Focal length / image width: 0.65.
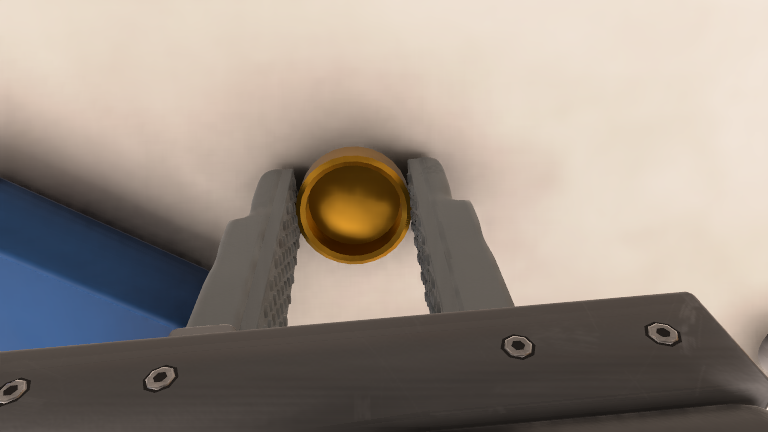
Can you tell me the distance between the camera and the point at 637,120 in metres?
0.160

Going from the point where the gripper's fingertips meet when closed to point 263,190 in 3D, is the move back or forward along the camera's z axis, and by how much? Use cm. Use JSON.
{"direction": "back", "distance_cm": 1.9}

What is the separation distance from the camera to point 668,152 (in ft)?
0.541

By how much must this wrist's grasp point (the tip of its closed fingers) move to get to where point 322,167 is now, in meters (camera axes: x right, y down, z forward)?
(-0.008, -0.006, -0.014)

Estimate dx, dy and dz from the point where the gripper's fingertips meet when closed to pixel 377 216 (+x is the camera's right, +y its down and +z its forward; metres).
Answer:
(0.008, 0.008, 0.002)

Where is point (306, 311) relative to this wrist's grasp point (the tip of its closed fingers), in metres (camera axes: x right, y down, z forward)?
(-0.018, 0.043, 0.018)

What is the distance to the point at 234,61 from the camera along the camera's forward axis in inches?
5.87

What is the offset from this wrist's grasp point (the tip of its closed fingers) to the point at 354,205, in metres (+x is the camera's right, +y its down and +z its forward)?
(0.000, 0.005, 0.001)

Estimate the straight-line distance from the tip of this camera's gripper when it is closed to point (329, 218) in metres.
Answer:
0.012

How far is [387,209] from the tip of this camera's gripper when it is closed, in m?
0.013

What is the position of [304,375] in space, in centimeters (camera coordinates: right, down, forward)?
(-1.1, 2.2, 6.9)

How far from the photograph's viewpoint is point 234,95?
0.501 ft

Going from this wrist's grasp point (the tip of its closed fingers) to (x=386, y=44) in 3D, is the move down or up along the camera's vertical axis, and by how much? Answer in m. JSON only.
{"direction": "up", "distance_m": 0.043}

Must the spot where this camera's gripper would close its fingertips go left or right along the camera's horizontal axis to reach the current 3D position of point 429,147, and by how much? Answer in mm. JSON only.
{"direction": "right", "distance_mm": 25}

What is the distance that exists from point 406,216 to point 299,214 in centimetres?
3.3

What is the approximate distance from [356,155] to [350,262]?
0.115ft

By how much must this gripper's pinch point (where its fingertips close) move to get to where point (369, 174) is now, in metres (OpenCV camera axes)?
(0.005, -0.005, -0.003)

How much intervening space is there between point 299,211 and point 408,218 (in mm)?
34

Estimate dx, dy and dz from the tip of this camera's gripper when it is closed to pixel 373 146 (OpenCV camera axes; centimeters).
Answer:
(0.7, -1.4, -0.3)

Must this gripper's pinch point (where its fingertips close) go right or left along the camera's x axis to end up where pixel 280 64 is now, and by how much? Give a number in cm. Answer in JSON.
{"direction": "left", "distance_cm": 2.1}
